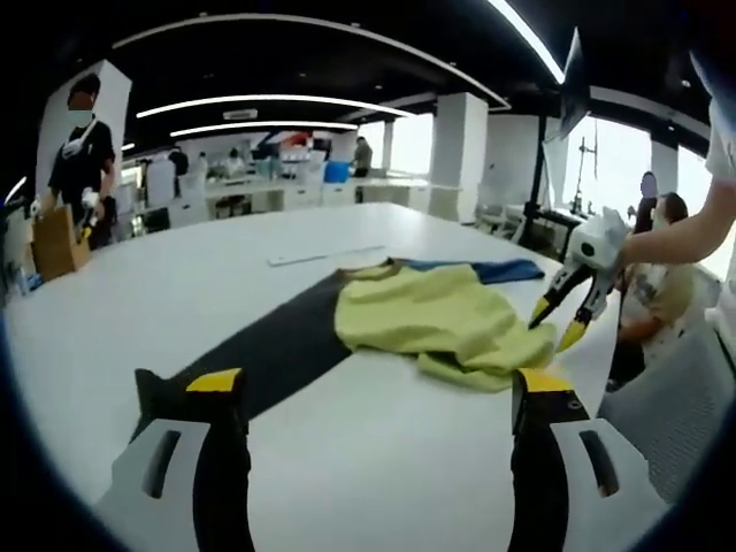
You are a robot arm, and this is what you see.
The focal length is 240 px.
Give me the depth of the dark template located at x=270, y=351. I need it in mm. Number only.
256
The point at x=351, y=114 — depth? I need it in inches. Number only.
233.7
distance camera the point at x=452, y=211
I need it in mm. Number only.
3954
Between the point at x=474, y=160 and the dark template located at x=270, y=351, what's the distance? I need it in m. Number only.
4.741
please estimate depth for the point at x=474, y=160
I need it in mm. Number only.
4016
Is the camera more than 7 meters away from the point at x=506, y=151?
nope
